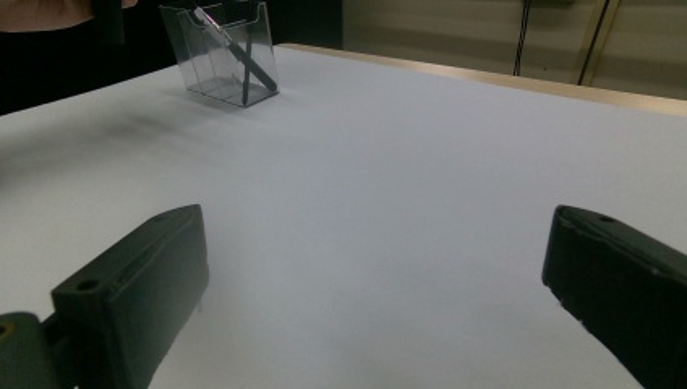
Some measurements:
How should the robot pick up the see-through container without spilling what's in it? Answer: Grip it gently by its sides and keep it upright while lifting.
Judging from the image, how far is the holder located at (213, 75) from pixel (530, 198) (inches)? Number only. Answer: 13.8
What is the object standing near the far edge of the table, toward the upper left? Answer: A clear plastic holder
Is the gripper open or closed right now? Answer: Open
